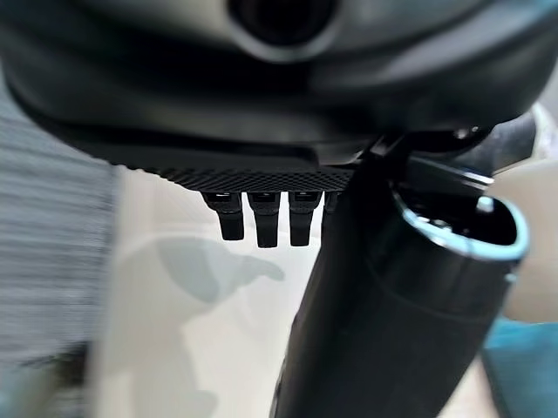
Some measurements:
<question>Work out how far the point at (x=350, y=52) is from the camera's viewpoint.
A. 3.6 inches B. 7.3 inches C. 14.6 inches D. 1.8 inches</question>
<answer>D</answer>
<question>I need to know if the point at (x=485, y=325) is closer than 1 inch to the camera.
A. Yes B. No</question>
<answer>B</answer>
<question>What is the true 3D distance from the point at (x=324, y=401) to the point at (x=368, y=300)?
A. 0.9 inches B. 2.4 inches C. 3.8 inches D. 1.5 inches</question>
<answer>D</answer>
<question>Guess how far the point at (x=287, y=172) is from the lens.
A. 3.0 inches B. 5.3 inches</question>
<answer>A</answer>
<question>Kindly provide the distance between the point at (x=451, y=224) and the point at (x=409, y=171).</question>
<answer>0.6 inches.</answer>
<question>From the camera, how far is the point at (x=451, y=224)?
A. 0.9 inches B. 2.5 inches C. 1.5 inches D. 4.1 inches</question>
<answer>B</answer>
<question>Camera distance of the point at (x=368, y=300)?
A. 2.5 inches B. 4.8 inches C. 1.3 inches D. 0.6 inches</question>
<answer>A</answer>
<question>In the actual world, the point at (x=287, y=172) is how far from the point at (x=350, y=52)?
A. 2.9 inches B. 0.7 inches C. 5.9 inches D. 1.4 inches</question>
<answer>D</answer>
